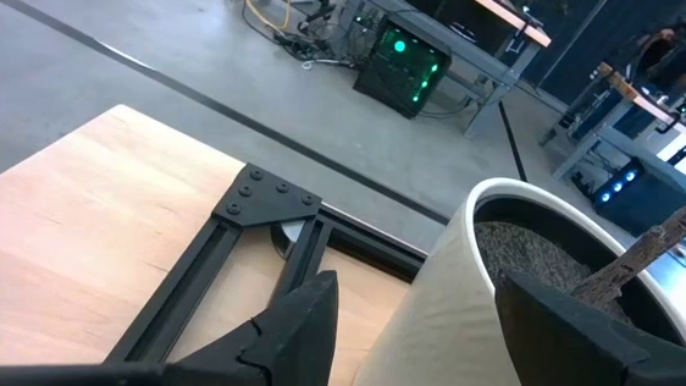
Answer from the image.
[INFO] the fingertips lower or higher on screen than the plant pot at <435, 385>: Higher
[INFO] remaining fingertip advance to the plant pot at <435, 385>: 2cm
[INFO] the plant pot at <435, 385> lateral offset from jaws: Right by 1cm
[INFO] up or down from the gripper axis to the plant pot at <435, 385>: Down
